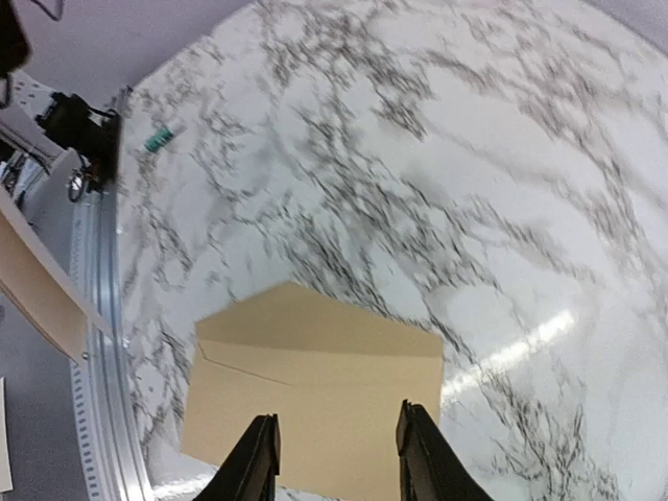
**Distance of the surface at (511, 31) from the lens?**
roughly 32.6 centimeters

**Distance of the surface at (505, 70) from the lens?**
roughly 30.8 centimeters

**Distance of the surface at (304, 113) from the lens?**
roughly 38.8 centimeters

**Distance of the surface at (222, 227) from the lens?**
roughly 36.3 centimeters

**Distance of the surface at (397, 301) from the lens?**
roughly 26.3 centimeters

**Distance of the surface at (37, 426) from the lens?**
roughly 37.9 centimeters

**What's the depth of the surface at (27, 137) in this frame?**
roughly 63.9 centimeters

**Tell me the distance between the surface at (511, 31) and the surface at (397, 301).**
roughly 33.7 centimeters

